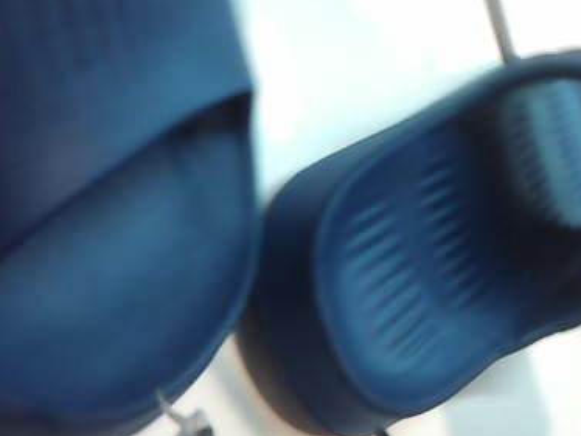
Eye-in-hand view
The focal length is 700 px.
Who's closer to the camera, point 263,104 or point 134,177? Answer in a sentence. Point 134,177 sits closer.
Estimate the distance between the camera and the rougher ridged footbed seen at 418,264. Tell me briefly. About 0.251 m from the camera.
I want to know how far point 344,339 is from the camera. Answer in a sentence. Point 344,339 sits about 0.207 m away.
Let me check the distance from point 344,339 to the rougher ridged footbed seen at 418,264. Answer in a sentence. The distance is about 0.056 m.
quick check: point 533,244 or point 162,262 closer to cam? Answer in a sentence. Point 162,262 is closest.
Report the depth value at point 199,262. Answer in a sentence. The depth is 0.174 m.
